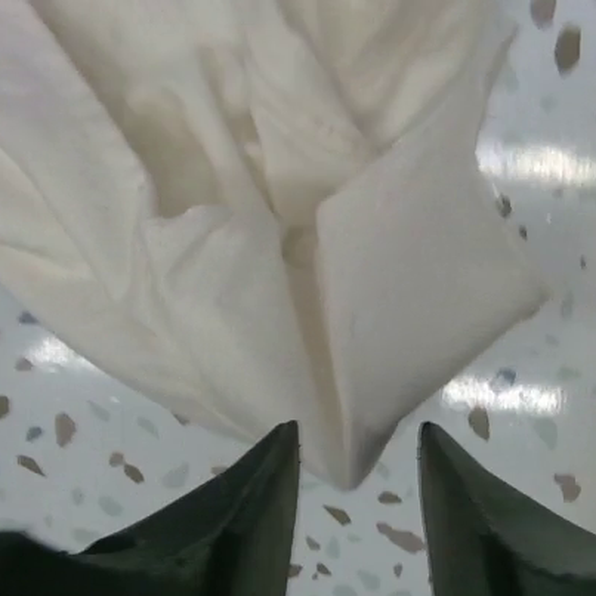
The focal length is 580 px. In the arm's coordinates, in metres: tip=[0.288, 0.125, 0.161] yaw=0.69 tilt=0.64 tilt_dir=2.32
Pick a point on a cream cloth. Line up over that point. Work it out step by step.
Cream cloth: at (227, 192)
Where the gripper would land: (370, 342)
Gap right in the picture ≈ -0.067 m
Gap up in the picture ≈ 0.066 m
Picture right, in the arm's axes = (cos(yaw), sin(yaw)) = (cos(0.69), sin(0.69)) = (0.771, 0.637)
Picture up, in the arm's axes = (-sin(yaw), cos(yaw)) = (-0.637, 0.771)
Move = gap right * picture right + gap up * picture up = -0.067 * (0.771, 0.637) + 0.066 * (-0.637, 0.771) = (-0.094, 0.008) m
Target = tip + move = (0.288, 0.125) + (-0.094, 0.008) = (0.194, 0.133) m
Length of the move = sqrt((-0.094)^2 + 0.008^2) = 0.094 m
Lined up already (within 0.02 m)? 0.094 >= 0.02, so no
